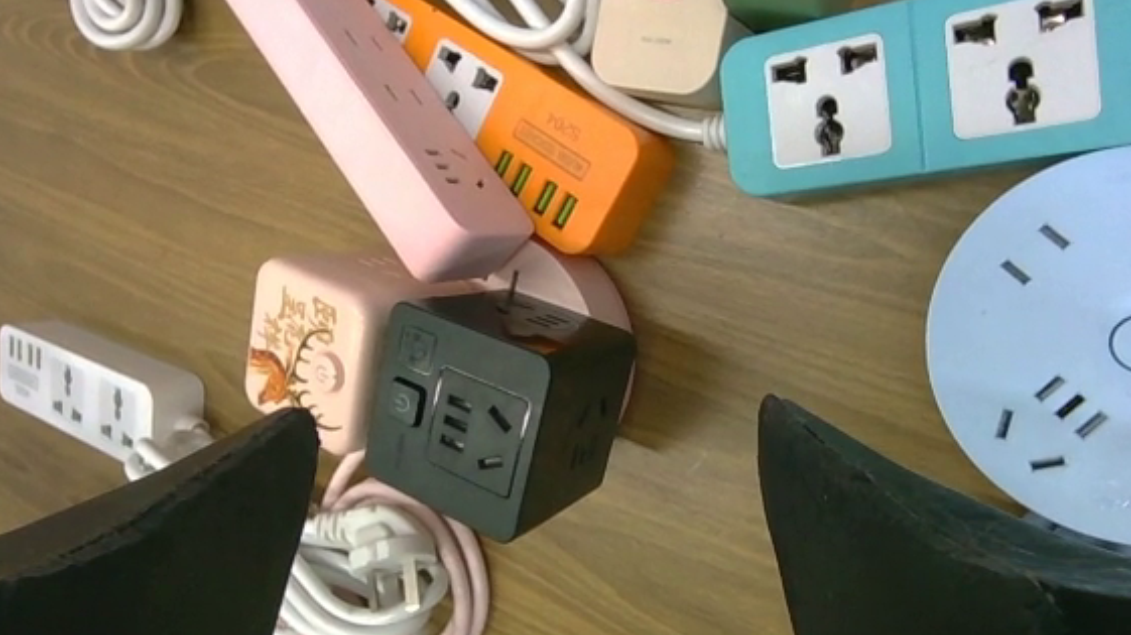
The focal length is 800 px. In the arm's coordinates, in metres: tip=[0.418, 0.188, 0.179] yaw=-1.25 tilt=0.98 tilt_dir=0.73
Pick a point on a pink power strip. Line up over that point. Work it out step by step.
Pink power strip: pixel (448, 214)
Where the gripper would land: (766, 365)
Error right in the image ~ -0.075 m
Error up in the image ~ 0.050 m
Image right, in the arm's axes = (cos(yaw), sin(yaw)) = (cos(-1.25), sin(-1.25)) = (0.315, -0.949)
Image up, in the arm's axes = (-sin(yaw), cos(yaw)) = (0.949, 0.315)
Move = error right * image right + error up * image up = -0.075 * (0.315, -0.949) + 0.050 * (0.949, 0.315) = (0.024, 0.087) m
Goal = tip + move = (0.418, 0.188) + (0.024, 0.087) = (0.442, 0.275) m
Distance to move = sqrt(0.024**2 + 0.087**2) = 0.090 m
Lined up before the move (within 0.02 m)? 0.090 >= 0.02, so no
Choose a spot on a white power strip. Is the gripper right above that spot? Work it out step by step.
White power strip: pixel (117, 400)
Where the gripper would land: (766, 365)
Error right in the image ~ -0.340 m
Error up in the image ~ -0.025 m
Image right, in the arm's axes = (cos(yaw), sin(yaw)) = (cos(-1.25), sin(-1.25)) = (0.315, -0.949)
Image up, in the arm's axes = (-sin(yaw), cos(yaw)) = (0.949, 0.315)
Move = error right * image right + error up * image up = -0.340 * (0.315, -0.949) + (-0.025) * (0.949, 0.315) = (-0.131, 0.315) m
Goal = tip + move = (0.418, 0.188) + (-0.131, 0.315) = (0.287, 0.503) m
Distance to move = sqrt((-0.131)**2 + 0.315**2) = 0.341 m
Lined up (within 0.02 m)? 0.341 >= 0.02, so no
